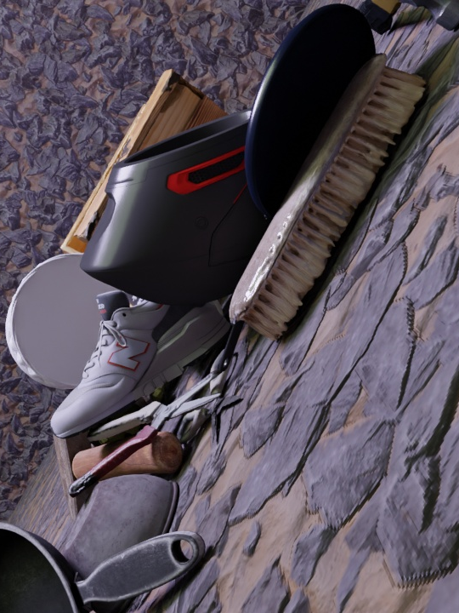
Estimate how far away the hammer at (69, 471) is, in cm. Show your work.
Edges: (59, 479), (177, 439)
Real size across the line of sight: about 14.6 cm
Size in the image = sqrt((177 - 59)^2 + (479 - 439)^2) = 125 px
Focal length: about 780 px
Depth = focal length * real size / size in the image = 780 * 14.6 / 125 = 91.1 cm
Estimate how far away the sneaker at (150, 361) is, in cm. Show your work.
Edges: (50, 422), (229, 324)
Real size across the line of sight: about 23.5 cm
Size in the image = sqrt((229 - 50)^2 + (422 - 324)^2) = 204 px
Depth = focal length * real size / size in the image = 780 * 23.5 / 204 = 89.9 cm
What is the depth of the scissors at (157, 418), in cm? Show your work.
Edges: (70, 496), (224, 371)
Real size across the line of sight: about 20.3 cm
Size in the image = sqrt((224 - 70)^2 + (496 - 371)^2) = 198 px
Depth = focal length * real size / size in the image = 780 * 20.3 / 198 = 80.0 cm
